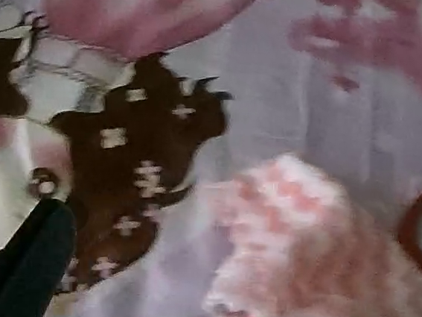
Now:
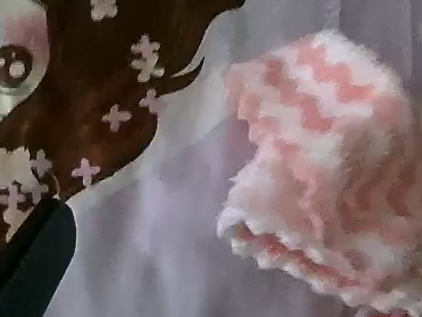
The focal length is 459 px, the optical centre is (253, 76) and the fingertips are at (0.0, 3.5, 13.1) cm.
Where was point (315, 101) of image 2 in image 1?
[277, 211]
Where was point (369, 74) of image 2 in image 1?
[316, 188]
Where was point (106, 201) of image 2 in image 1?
[121, 289]
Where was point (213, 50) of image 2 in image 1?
[201, 171]
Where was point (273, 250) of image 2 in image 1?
out of view
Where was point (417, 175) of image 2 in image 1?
[363, 263]
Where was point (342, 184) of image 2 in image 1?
[293, 274]
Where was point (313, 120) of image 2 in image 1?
[275, 225]
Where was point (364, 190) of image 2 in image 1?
[314, 277]
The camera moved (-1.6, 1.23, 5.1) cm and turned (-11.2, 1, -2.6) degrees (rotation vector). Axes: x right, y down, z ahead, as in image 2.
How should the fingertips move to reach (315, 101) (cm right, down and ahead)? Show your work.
In image 1: (277, 211)
Lens distortion: small
Without the rotation = (277, 211) rotated by (11.2, -1, 2.6) degrees = (264, 118)
Shift in x = 264 - 315 = -51 px
Pixels from centre = 264 - 253 = 11 px
Depth = (focal length · move right - pixels from centre · move ahead) / shift = (459 · (-1.6) - 11 · 5.1) / (-51) = (-734.4 - 56.1) / (-51) = -790.5 / (-51) = 15.5 cm
Right of the camera = (x - centre x) · depth / focal length = (315 - 253) · 15.5 / 459 = 2.1 cm
Down from the camera = (y - centre y) · depth / focal length = (101 - 76) · 15.5 / 459 = 0.8 cm
From the fingertips = (right, down, depth) - fingertips = (2.1, 0.8, 15.5) - (0.0, 3.5, 13.1) = (2.1, -2.7, 2.4) cm
Between the fingers? no
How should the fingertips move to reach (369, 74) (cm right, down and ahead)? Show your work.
In image 1: (316, 188)
Lens distortion: small
Without the rotation = (316, 188) rotated by (11.2, -1, 2.6) degrees = (303, 98)
Shift in x = 303 - 369 = -66 px
Pixels from centre = 303 - 253 = 50 px
Depth = (focal length · move right - pixels from centre · move ahead) / shift = (459 · (-1.6) - 50 · 5.1) / (-66) = (-734.4 - 255) / (-66) = -989.4 / (-66) = 15.0 cm
Right of the camera = (x - centre x) · depth / focal length = (369 - 253) · 15.0 / 459 = 3.8 cm
Down from the camera = (y - centre y) · depth / focal length = (74 - 76) · 15.0 / 459 = -0.1 cm
From the fingertips = (right, down, depth) - fingertips = (3.8, -0.1, 15.0) - (0.0, 3.5, 13.1) = (3.8, -3.6, 1.9) cm
Between the fingers? no
